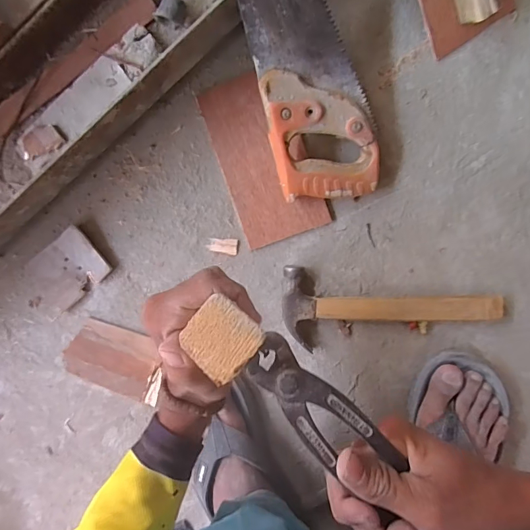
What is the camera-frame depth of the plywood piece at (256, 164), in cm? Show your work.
Edge pixels: (231, 79), (292, 236)
Physical span parallel to the image plane ≈ 20.1 cm
Apparent span = √((292 - 231)² + (236 - 79)²) = 168 px
Focal length ≈ 390 px
Distance from the camera = focal length × physical span / apparent span = 390 × 20.1 / 168 = 46.7 cm
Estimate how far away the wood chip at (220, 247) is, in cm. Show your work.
Edge pixels: (205, 245), (238, 248)
Physical span parallel to the image plane ≈ 4.0 cm
Apparent span = √((238 - 205)² + (248 - 245)²) = 33 px
Distance from the camera = focal length × physical span / apparent span = 390 × 4.0 / 33 = 47.3 cm
